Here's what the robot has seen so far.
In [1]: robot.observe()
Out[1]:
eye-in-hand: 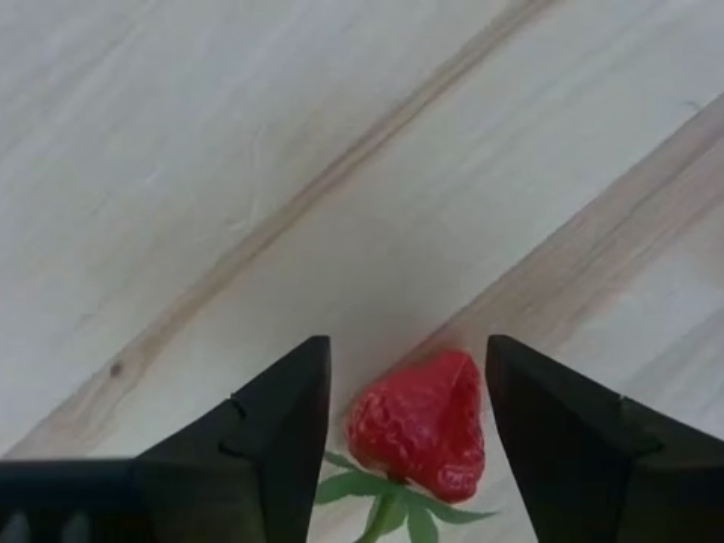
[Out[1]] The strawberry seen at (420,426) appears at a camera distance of 10.3 centimeters.
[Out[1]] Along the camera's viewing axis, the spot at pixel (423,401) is 10.5 centimeters out.
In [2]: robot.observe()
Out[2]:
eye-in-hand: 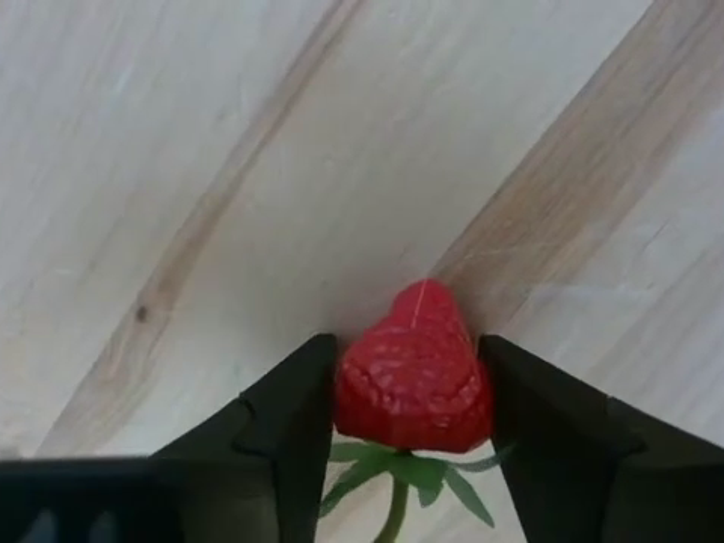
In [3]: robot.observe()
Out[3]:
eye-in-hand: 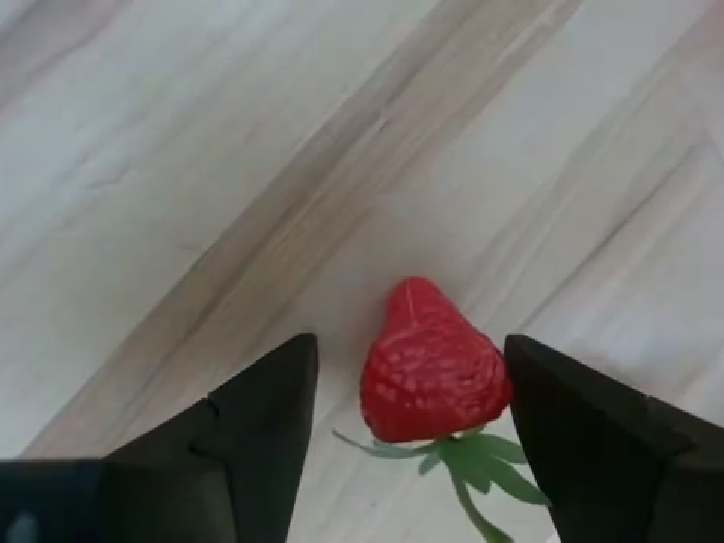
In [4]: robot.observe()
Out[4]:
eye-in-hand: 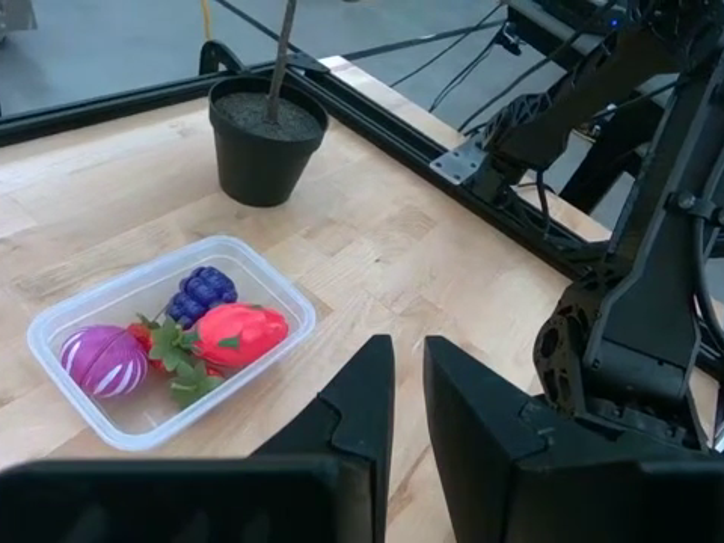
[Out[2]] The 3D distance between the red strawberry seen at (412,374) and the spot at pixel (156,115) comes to 6.7 centimeters.
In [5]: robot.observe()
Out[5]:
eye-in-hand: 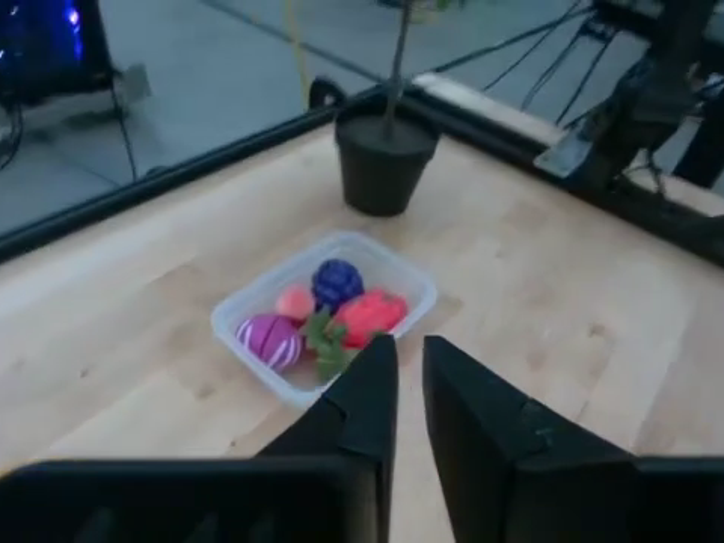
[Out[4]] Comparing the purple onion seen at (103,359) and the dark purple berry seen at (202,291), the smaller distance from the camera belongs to the purple onion.
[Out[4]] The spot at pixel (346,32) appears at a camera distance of 336.9 centimeters.
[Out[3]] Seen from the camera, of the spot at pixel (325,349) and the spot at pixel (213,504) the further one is the spot at pixel (325,349).
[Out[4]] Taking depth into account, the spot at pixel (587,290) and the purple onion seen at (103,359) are 30.2 centimeters apart.
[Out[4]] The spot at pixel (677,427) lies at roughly 24.8 centimeters from the camera.
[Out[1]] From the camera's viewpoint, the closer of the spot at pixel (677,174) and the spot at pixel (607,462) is the spot at pixel (607,462).
